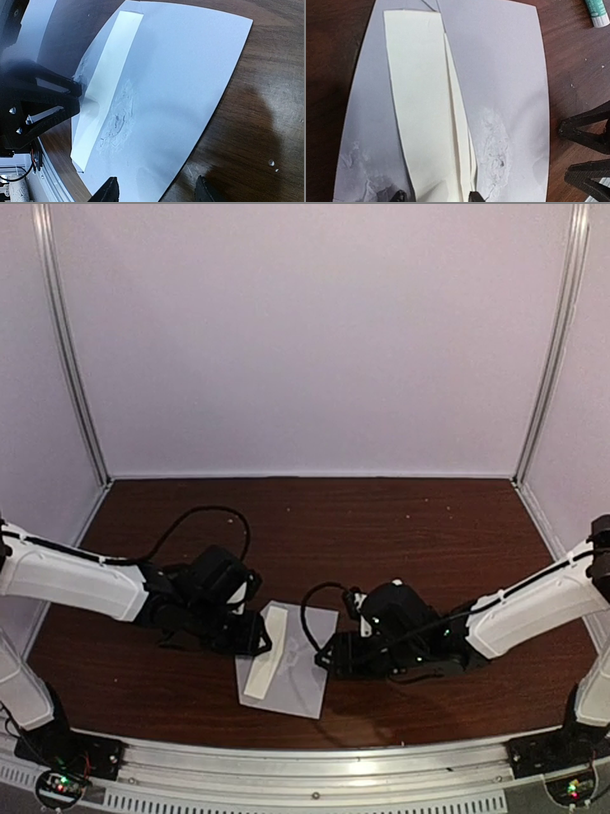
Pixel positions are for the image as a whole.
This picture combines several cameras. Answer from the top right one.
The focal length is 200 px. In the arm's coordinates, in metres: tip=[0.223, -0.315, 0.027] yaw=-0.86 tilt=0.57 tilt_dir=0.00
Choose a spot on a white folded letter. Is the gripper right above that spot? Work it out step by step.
White folded letter: pixel (424, 114)
Where the gripper would land: (426, 187)
Offset right in the picture ≈ 0.000 m
Offset up in the picture ≈ 0.044 m
Picture right, in the arm's axes = (cos(yaw), sin(yaw)) = (cos(-0.86), sin(-0.86)) = (0.652, -0.758)
Picture up, in the arm's axes = (-sin(yaw), cos(yaw)) = (0.758, 0.652)
Move = offset right × picture right + offset up × picture up = 0.000 × (0.652, -0.758) + 0.044 × (0.758, 0.652) = (0.033, 0.029) m
Target = tip + move = (0.223, -0.315) + (0.033, 0.029) = (0.256, -0.286) m
Distance to move = √(0.033² + 0.029²) = 0.044 m
Lined up (within 0.02 m)? 0.044 ≥ 0.02, so no
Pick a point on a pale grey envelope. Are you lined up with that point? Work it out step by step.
Pale grey envelope: pixel (502, 66)
Where the gripper would land: (426, 187)
Offset right in the picture ≈ 0.055 m
Offset up in the picture ≈ 0.074 m
Picture right, in the arm's axes = (cos(yaw), sin(yaw)) = (cos(-0.86), sin(-0.86)) = (0.652, -0.758)
Picture up, in the arm's axes = (-sin(yaw), cos(yaw)) = (0.758, 0.652)
Move = offset right × picture right + offset up × picture up = 0.055 × (0.652, -0.758) + 0.074 × (0.758, 0.652) = (0.092, 0.007) m
Target = tip + move = (0.223, -0.315) + (0.092, 0.007) = (0.315, -0.308) m
Distance to move = √(0.092² + 0.007²) = 0.092 m
Lined up (within 0.02 m)? 0.092 ≥ 0.02, so no
